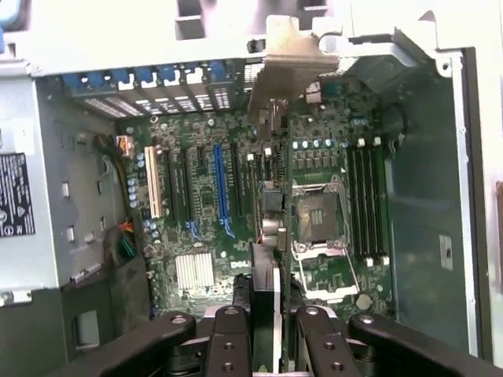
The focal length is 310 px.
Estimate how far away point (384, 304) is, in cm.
39.5
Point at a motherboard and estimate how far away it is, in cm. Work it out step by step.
Position in the image: (201, 170)
Endpoints: (135, 227), (385, 195)
Apparent span = sqrt((385 - 135)**2 + (227 - 195)**2) = 252 px
Real span ~ 31.1 cm
Distance from the camera = focal length * real span / apparent span = 310 * 31.1 / 252 = 38.3 cm
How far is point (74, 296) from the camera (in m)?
0.247
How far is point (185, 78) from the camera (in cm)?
27.3
